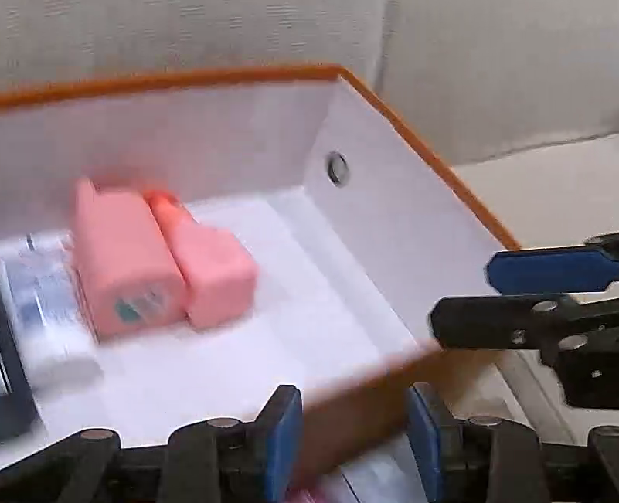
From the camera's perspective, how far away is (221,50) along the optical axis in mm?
349

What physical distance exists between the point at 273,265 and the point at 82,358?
0.500 ft

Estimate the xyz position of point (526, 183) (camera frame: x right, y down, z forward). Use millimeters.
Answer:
(225, -71, 568)

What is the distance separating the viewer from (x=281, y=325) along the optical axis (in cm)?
35.5

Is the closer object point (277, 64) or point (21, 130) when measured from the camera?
point (21, 130)

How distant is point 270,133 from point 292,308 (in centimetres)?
12.1

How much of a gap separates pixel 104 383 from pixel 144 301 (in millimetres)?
50

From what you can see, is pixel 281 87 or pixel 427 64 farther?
pixel 427 64

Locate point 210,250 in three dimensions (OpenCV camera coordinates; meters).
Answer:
(-0.056, -0.001, 0.324)

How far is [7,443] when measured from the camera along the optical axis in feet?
0.771

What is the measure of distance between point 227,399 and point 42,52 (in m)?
0.219

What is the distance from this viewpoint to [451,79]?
494 millimetres

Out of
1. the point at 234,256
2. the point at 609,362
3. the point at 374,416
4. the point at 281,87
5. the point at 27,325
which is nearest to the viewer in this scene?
the point at 609,362

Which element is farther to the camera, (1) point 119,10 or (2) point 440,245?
(2) point 440,245

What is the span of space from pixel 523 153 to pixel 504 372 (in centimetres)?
30.8

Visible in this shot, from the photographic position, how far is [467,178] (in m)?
0.539

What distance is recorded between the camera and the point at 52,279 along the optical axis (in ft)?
0.995

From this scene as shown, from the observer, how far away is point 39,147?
0.300 meters

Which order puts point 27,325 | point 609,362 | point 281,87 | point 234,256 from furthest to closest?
point 281,87, point 234,256, point 27,325, point 609,362

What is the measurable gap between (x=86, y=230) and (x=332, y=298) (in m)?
0.165

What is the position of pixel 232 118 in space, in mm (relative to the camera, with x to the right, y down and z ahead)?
(-51, -86, 365)

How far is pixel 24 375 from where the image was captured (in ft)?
0.831

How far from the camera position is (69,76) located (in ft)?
0.987
